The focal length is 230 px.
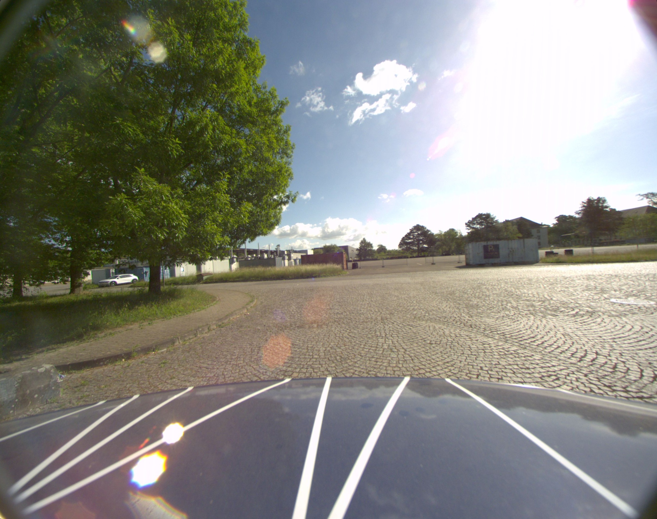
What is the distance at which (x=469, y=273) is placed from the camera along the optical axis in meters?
17.9

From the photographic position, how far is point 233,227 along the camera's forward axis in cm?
789

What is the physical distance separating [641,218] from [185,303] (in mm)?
131382

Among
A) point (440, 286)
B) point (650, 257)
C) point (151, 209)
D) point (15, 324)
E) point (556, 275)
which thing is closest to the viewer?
point (151, 209)

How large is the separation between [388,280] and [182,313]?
42.2 feet

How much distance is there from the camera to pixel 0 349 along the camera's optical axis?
4.73 m

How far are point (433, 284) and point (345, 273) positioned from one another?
1484 cm

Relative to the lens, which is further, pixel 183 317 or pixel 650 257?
pixel 650 257

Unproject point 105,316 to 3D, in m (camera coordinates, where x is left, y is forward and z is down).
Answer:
(7.09, 7.30, 1.70)

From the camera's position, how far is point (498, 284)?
11.3 meters

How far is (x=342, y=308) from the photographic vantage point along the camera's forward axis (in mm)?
8293

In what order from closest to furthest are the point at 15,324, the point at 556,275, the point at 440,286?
the point at 15,324 → the point at 440,286 → the point at 556,275

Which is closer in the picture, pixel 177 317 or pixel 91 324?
pixel 91 324

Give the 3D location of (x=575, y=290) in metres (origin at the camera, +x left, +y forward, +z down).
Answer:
(-9.28, 8.73, 1.06)

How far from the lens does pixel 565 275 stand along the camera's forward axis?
13080 mm

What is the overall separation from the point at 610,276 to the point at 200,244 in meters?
18.4

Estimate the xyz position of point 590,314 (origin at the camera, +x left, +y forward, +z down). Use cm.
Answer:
(-631, 557, 127)

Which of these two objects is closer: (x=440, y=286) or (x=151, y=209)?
(x=151, y=209)

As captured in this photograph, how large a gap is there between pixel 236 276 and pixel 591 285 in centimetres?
2827

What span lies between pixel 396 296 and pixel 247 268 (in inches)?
991

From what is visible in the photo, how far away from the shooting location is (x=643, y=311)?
18.7 feet

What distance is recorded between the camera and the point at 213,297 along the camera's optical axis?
41.2ft

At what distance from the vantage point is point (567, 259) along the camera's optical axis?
2216 cm
